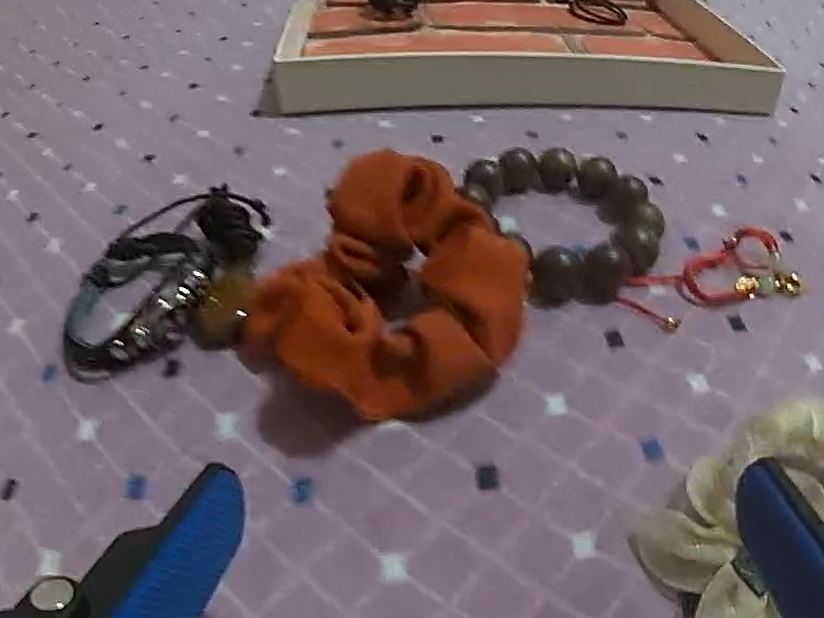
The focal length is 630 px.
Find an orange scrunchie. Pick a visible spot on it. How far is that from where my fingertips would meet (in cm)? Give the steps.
Where the fingertips would meet: pixel (484, 446), depth ≈ 13.1 cm
Orange scrunchie: pixel (313, 316), depth ≈ 17.0 cm
Ahead = object depth - fingertip depth = 17.0 - 13.1 = 3.9 cm
Right of the fingertips ≈ -4.8 cm
Down from the fingertips ≈ -2.6 cm
Total distance = √(ahead² + right² + down²) = √(3.9² + (-4.8)² + (-2.6)²) = 6.7 cm
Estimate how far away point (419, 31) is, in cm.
45.6
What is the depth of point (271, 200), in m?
0.277
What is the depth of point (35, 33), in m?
0.493
